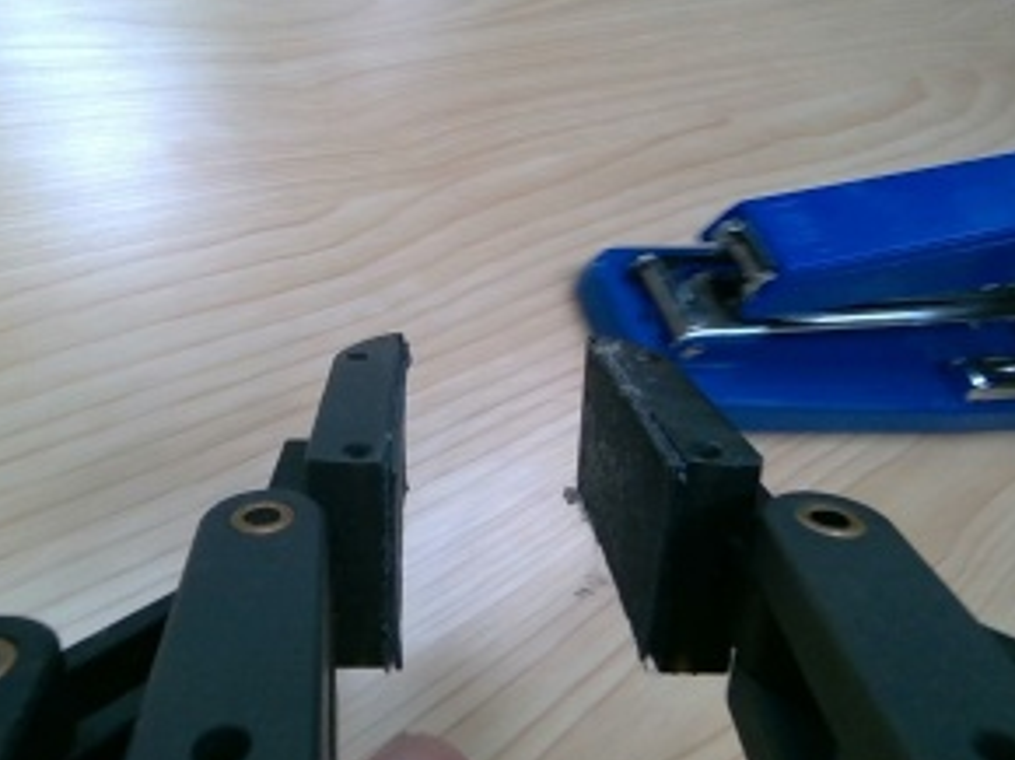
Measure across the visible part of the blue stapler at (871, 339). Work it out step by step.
Physical span ~ 5.6 cm
Edge pixels: (871, 180), (871, 429)
Apparent span = 429 - 180 = 249 px
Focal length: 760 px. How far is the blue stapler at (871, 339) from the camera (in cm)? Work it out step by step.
Depth = focal length * physical span / apparent span = 760 * 5.6 / 249 = 17.1 cm
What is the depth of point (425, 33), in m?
0.251
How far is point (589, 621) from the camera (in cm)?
13.2
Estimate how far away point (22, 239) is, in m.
0.156
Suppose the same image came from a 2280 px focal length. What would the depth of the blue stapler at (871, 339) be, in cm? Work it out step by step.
Depth = focal length * physical span / apparent span = 2280 * 5.6 / 249 = 51.3 cm
